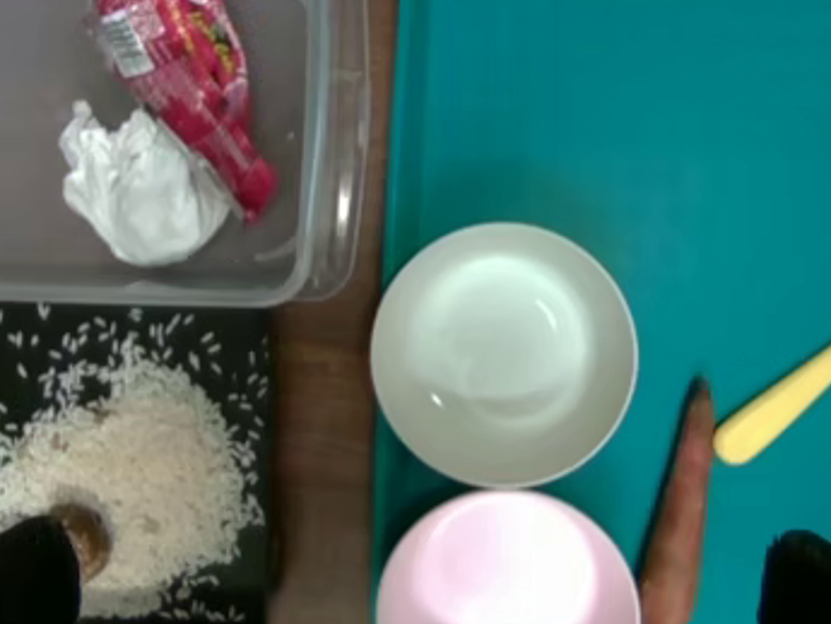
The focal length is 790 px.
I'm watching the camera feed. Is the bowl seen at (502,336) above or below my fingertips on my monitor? Above.
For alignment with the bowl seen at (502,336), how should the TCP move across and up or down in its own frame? Right: 0.040 metres and down: 0.120 metres.
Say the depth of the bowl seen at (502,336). ~0.386 metres.
